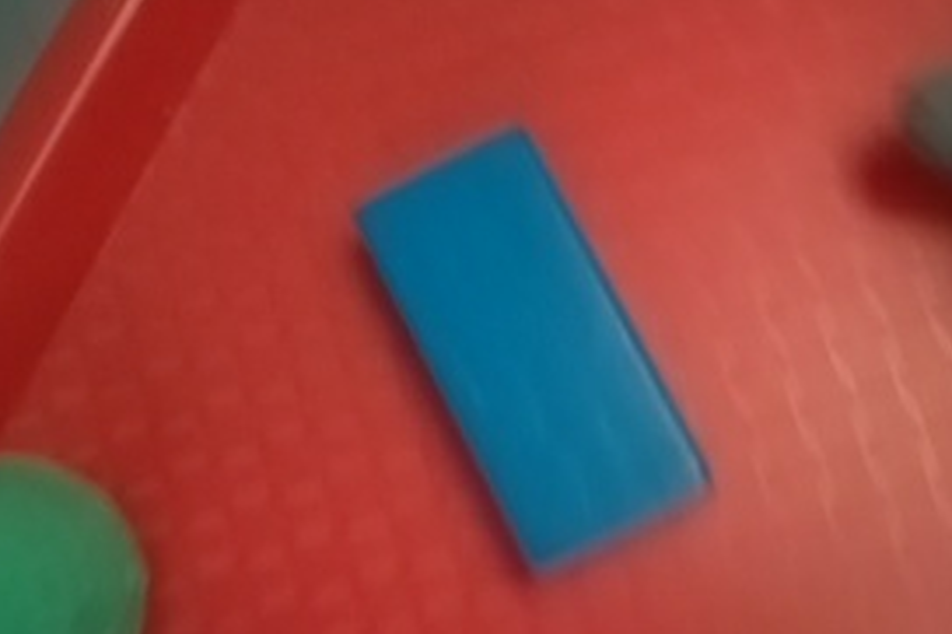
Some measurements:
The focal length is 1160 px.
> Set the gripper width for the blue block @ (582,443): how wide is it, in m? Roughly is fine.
around 0.03 metres
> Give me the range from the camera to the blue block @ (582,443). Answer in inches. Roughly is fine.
around 7 inches
